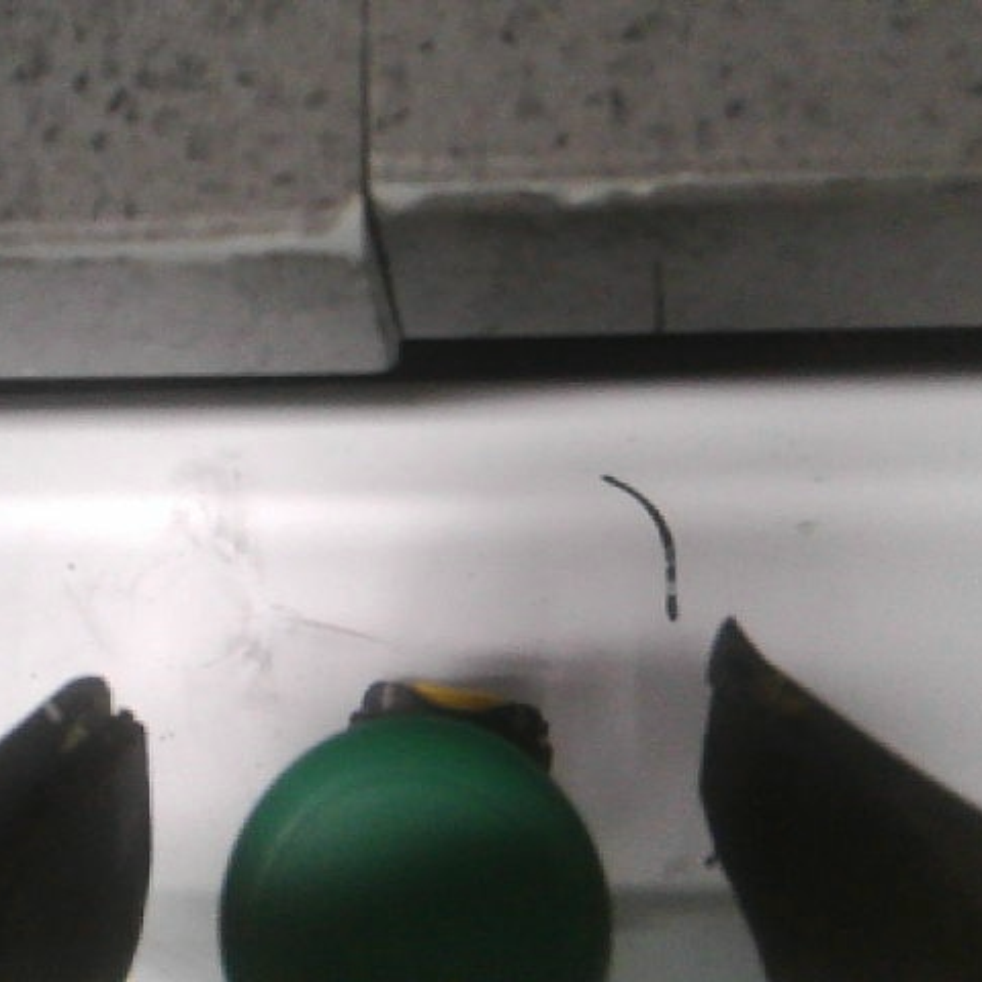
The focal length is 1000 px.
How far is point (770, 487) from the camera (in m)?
0.18
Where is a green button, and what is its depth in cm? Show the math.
Position in the image: (416, 872)
Edge pixels: (234, 845), (596, 845)
Apparent size = 596 − 234 = 362 px
Physical size ≈ 3.7 cm
Depth = focal length × physical size ÷ apparent size = 1000 × 3.7 ÷ 362 = 10.2 cm
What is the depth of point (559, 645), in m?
0.18
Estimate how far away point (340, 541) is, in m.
0.19
